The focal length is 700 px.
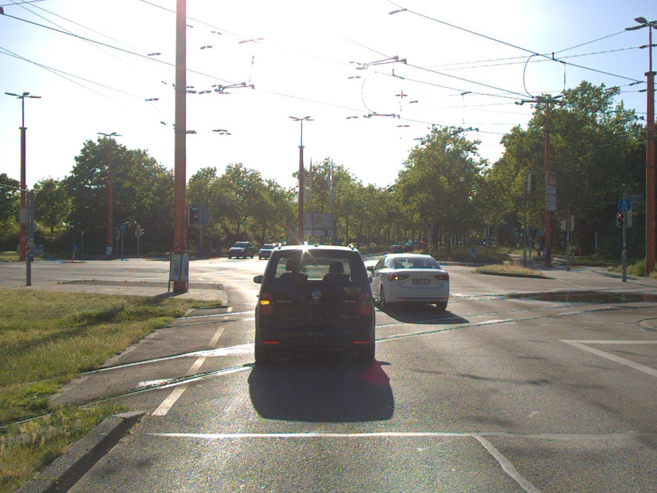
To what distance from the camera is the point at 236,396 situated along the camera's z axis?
299 inches

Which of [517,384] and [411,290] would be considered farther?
[411,290]

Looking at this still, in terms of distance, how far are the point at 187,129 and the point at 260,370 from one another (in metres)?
16.8

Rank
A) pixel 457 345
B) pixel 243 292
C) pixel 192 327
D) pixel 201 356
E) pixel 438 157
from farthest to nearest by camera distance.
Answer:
pixel 438 157 > pixel 243 292 > pixel 192 327 > pixel 457 345 > pixel 201 356

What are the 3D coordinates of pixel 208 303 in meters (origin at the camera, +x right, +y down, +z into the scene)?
(-3.45, 1.57, 20.19)

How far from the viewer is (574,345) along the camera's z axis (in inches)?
480

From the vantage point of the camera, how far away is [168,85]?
2342 centimetres

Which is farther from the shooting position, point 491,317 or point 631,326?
point 491,317

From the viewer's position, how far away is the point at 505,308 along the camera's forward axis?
19631 mm

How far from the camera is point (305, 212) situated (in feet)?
261

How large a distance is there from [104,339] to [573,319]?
36.1 feet

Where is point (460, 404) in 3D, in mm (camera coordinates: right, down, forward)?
(1367, 1556, 7148)

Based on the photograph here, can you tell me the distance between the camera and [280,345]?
9053mm

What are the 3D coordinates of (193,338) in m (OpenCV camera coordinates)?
(-2.45, 1.59, 12.78)

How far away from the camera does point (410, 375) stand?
891 cm

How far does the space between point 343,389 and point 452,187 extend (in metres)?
67.9

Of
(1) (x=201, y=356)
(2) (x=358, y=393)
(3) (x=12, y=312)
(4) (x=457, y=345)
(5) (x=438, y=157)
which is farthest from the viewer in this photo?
(5) (x=438, y=157)

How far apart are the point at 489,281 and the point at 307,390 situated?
24.2m

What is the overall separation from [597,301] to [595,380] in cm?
1432

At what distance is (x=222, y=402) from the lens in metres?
7.39

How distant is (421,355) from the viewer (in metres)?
10.9

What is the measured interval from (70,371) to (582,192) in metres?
67.8

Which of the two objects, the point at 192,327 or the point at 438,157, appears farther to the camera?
the point at 438,157
